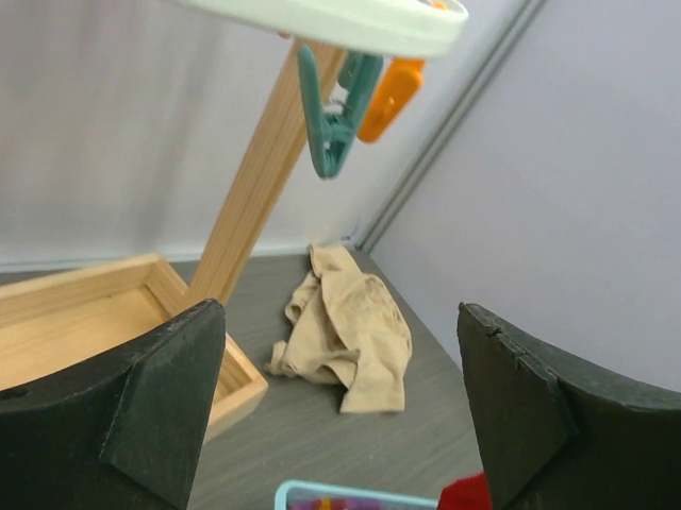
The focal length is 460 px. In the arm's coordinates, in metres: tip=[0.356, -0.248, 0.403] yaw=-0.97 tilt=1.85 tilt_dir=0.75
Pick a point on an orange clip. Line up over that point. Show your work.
Orange clip: at (402, 80)
Going straight down, the gripper lands: below the picture
Error right in the picture ≈ 0.002 m
Error up in the picture ≈ 0.113 m
Picture right, in the arm's axes = (cos(yaw), sin(yaw)) = (cos(-0.97), sin(-0.97)) = (0.565, -0.825)
Picture up, in the arm's axes = (-sin(yaw), cos(yaw)) = (0.825, 0.565)
Move = error right × picture right + error up × picture up = 0.002 × (0.565, -0.825) + 0.113 × (0.825, 0.565) = (0.094, 0.062) m
Target = tip + move = (0.356, -0.248) + (0.094, 0.062) = (0.450, -0.186) m
Distance to move = √(0.094² + 0.062²) = 0.113 m
Lined up already (within 0.02 m)? 0.113 ≥ 0.02, so no
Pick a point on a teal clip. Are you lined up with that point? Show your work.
Teal clip: at (333, 126)
Going straight down, the gripper lands: below the picture
Error right in the picture ≈ -0.021 m
Error up in the picture ≈ 0.072 m
Picture right, in the arm's axes = (cos(yaw), sin(yaw)) = (cos(-0.97), sin(-0.97)) = (0.565, -0.825)
Picture up, in the arm's axes = (-sin(yaw), cos(yaw)) = (0.825, 0.565)
Move = error right × picture right + error up × picture up = -0.021 × (0.565, -0.825) + 0.072 × (0.825, 0.565) = (0.048, 0.058) m
Target = tip + move = (0.356, -0.248) + (0.048, 0.058) = (0.404, -0.190) m
Distance to move = √(0.048² + 0.058²) = 0.075 m
Lined up (within 0.02 m)? 0.075 ≥ 0.02, so no
